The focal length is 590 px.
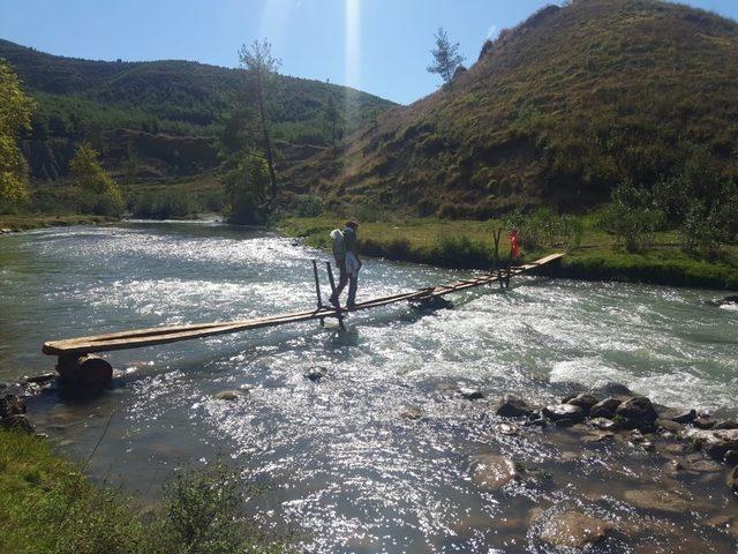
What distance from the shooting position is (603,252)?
30703 millimetres

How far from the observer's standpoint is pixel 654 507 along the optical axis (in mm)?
8484

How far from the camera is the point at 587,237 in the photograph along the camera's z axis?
3556cm

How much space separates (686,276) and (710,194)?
12025 mm

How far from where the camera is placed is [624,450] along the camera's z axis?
33.9 ft

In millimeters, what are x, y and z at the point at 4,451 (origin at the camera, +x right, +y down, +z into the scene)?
(-5493, 2629, 8844)

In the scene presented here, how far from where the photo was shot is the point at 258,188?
6888cm

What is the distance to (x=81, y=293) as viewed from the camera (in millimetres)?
25016

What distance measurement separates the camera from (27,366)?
49.6 feet

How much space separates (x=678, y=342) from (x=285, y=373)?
11.3 metres

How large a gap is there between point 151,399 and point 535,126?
48.9m

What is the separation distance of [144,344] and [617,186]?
3707cm

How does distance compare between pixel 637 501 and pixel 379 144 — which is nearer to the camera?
pixel 637 501

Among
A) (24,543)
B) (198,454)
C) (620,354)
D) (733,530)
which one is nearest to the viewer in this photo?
(24,543)

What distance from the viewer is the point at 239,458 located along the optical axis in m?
10.0

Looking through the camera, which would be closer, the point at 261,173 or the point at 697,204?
the point at 697,204

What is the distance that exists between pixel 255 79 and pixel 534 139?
37.7 metres

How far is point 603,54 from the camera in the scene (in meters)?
67.6

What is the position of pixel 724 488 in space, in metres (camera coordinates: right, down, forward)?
(5.46, 3.25, 9.02)

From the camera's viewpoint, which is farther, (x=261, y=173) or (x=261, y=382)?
(x=261, y=173)

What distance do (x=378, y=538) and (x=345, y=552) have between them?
1.81ft

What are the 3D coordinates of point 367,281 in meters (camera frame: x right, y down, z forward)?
(-0.09, 0.20, 29.19)

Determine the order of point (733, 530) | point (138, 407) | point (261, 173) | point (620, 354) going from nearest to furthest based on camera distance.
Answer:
point (733, 530)
point (138, 407)
point (620, 354)
point (261, 173)
